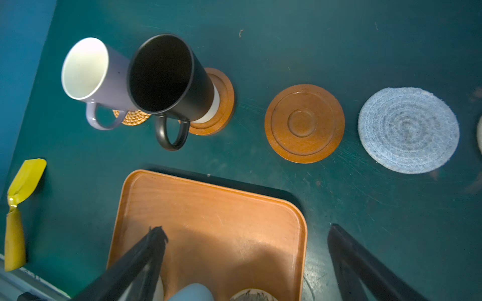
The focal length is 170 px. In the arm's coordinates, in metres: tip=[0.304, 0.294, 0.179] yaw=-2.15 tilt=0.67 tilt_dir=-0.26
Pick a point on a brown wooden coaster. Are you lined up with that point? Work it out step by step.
Brown wooden coaster: pixel (209, 128)
Going straight down, the gripper lands at: (266, 195)
Offset right in the picture ≈ -0.090 m
Offset up in the picture ≈ 0.098 m
Picture right, in the arm's axes = (cos(yaw), sin(yaw)) = (cos(-2.15), sin(-2.15)) = (-0.547, -0.837)
Picture up, in the arm's axes = (-sin(yaw), cos(yaw)) = (0.837, -0.547)
Move = offset right * picture right + offset up * picture up = -0.090 * (-0.547, -0.837) + 0.098 * (0.837, -0.547) = (0.131, 0.022) m
Goal = tip + move = (0.304, 0.294) + (0.131, 0.022) = (0.435, 0.316) m
Distance to move = sqrt(0.131^2 + 0.022^2) = 0.133 m
Lined up (within 0.02 m)? 0.133 >= 0.02, so no
